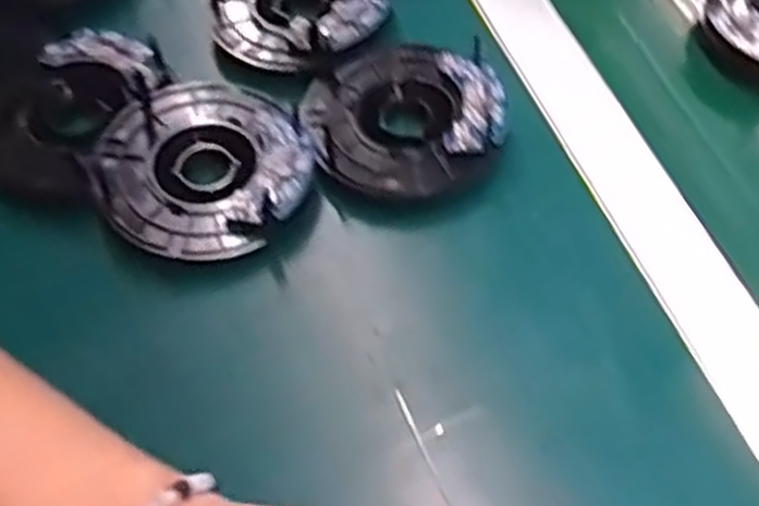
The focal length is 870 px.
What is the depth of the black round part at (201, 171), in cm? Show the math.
Edges: (85, 165), (315, 165)
Real size ≈ 11.2 cm
Apparent size = 315 - 85 = 230 px
Depth = focal length * real size / apparent size = 870 * 11.2 / 230 = 42.4 cm
